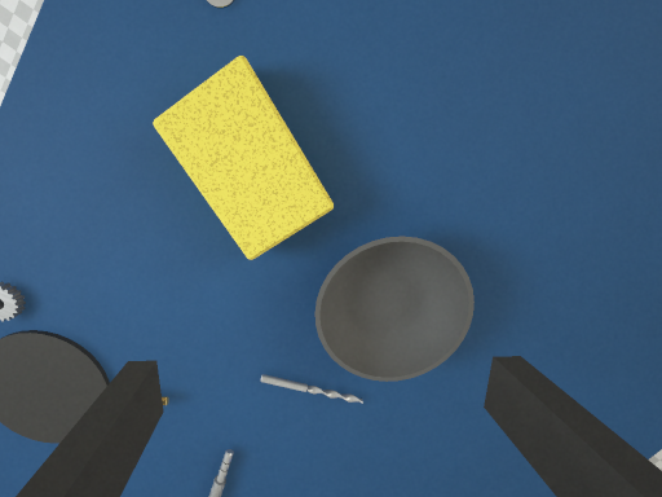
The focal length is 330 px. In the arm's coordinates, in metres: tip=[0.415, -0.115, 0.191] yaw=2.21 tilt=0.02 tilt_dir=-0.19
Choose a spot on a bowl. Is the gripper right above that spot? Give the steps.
Bowl: pixel (395, 308)
Going straight down, the gripper lands at: (308, 260)
Offset right in the picture ~ 0.058 m
Offset up in the picture ~ -0.032 m
Picture right, in the arm's axes = (cos(yaw), sin(yaw)) = (cos(2.21), sin(2.21)) = (-0.597, 0.803)
Picture up, in the arm's axes = (-sin(yaw), cos(yaw)) = (-0.803, -0.597)
Move = offset right * picture right + offset up * picture up = 0.058 * (-0.597, 0.803) + (-0.032) * (-0.803, -0.597) = (-0.009, 0.066) m
Goal = tip + move = (0.415, -0.115) + (-0.009, 0.066) = (0.406, -0.049) m
Length of the move = sqrt((-0.009)**2 + 0.066**2) = 0.067 m
Lined up (within 0.02 m)? 0.067 >= 0.02, so no
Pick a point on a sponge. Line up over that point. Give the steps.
Sponge: pixel (243, 159)
Going straight down, the gripper lands at: (308, 260)
Offset right in the picture ~ -0.035 m
Offset up in the picture ~ 0.063 m
Picture right, in the arm's axes = (cos(yaw), sin(yaw)) = (cos(2.21), sin(2.21)) = (-0.597, 0.803)
Picture up, in the arm's axes = (-sin(yaw), cos(yaw)) = (-0.803, -0.597)
Move = offset right * picture right + offset up * picture up = -0.035 * (-0.597, 0.803) + 0.063 * (-0.803, -0.597) = (-0.030, -0.066) m
Goal = tip + move = (0.415, -0.115) + (-0.030, -0.066) = (0.385, -0.181) m
Length of the move = sqrt((-0.030)**2 + (-0.066)**2) = 0.072 m
Lined up before the move (within 0.02 m)? 0.072 >= 0.02, so no
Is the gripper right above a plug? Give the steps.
Plug: pixel (219, 482)
Going straight down, the gripper lands at: (308, 260)
Offset right in the picture ~ -0.069 m
Offset up in the picture ~ -0.179 m
Picture right, in the arm's axes = (cos(yaw), sin(yaw)) = (cos(2.21), sin(2.21)) = (-0.597, 0.803)
Picture up, in the arm's axes = (-sin(yaw), cos(yaw)) = (-0.803, -0.597)
Move = offset right * picture right + offset up * picture up = -0.069 * (-0.597, 0.803) + (-0.179) * (-0.803, -0.597) = (0.185, 0.051) m
Goal = tip + move = (0.415, -0.115) + (0.185, 0.051) = (0.600, -0.064) m
Length of the move = sqrt(0.185**2 + 0.051**2) = 0.192 m
Lined up (within 0.02 m)? 0.192 >= 0.02, so no
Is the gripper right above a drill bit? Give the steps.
Drill bit: pixel (308, 388)
Going straight down, the gripper lands at: (308, 260)
Offset right in the picture ~ 0.000 m
Offset up in the picture ~ -0.095 m
Picture right, in the arm's axes = (cos(yaw), sin(yaw)) = (cos(2.21), sin(2.21)) = (-0.597, 0.803)
Picture up, in the arm's axes = (-sin(yaw), cos(yaw)) = (-0.803, -0.597)
Move = offset right * picture right + offset up * picture up = 0.000 * (-0.597, 0.803) + (-0.095) * (-0.803, -0.597) = (0.076, 0.057) m
Goal = tip + move = (0.415, -0.115) + (0.076, 0.057) = (0.491, -0.058) m
Length of the move = sqrt(0.076**2 + 0.057**2) = 0.095 m
Lined up (within 0.02 m)? 0.095 >= 0.02, so no
